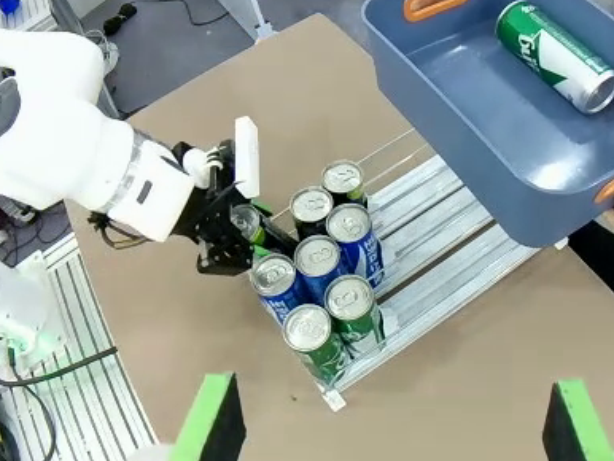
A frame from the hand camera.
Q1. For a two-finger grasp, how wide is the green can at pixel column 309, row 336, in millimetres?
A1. Maybe 45 millimetres.

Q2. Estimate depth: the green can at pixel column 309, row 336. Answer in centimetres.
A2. Roughly 57.8 centimetres from the viewpoint.

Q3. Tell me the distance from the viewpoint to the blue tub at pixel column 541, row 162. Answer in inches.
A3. 20.9 inches.

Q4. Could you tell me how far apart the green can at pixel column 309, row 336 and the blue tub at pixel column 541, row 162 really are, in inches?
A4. Roughly 11.4 inches.

